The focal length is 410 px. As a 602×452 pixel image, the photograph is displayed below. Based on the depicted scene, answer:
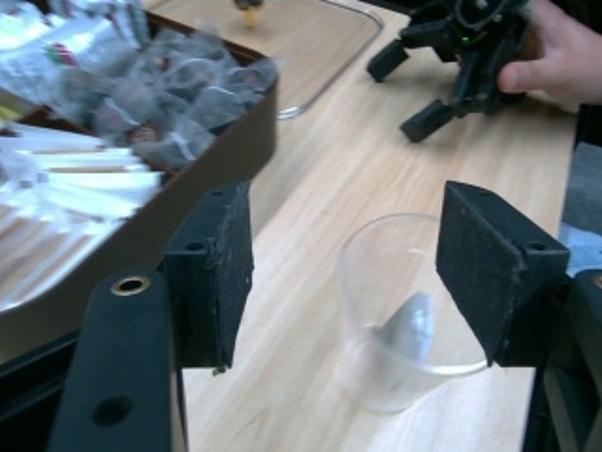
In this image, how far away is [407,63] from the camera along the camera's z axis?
434 mm

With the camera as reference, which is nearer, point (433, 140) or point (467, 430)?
point (467, 430)

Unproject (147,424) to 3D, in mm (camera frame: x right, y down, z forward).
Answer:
(-18, 23, 49)

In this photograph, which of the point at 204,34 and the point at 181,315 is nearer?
the point at 181,315

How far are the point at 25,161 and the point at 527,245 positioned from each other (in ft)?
0.877

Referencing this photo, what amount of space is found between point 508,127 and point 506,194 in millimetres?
93

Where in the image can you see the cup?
(396, 319)

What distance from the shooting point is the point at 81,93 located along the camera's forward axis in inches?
10.56

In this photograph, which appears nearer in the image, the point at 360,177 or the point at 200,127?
the point at 200,127

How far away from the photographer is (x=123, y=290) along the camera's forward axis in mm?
77

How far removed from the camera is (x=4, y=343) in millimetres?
187

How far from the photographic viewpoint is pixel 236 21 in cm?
46.7

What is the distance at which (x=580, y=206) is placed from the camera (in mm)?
1174

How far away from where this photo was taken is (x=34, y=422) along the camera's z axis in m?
0.066

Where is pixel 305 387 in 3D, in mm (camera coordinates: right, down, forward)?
(3, 88, 222)

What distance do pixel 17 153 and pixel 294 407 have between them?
21.8cm

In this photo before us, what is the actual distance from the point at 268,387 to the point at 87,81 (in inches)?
8.80

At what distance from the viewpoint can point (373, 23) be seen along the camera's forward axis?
19.18 inches
